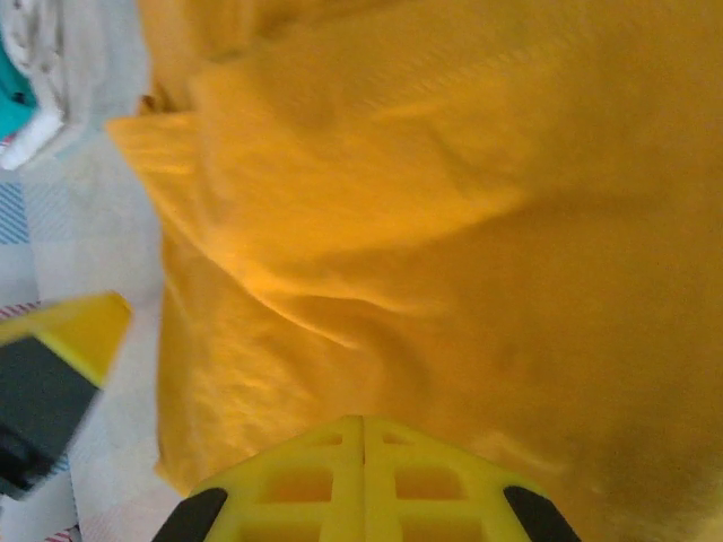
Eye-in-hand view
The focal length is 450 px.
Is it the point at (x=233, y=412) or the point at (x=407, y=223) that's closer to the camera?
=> The point at (x=407, y=223)
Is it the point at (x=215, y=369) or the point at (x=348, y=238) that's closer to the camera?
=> The point at (x=348, y=238)
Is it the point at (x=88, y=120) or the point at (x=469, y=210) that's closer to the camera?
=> The point at (x=469, y=210)
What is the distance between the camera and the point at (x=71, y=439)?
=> 0.186 m
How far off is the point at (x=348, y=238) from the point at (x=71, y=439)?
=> 0.156 m
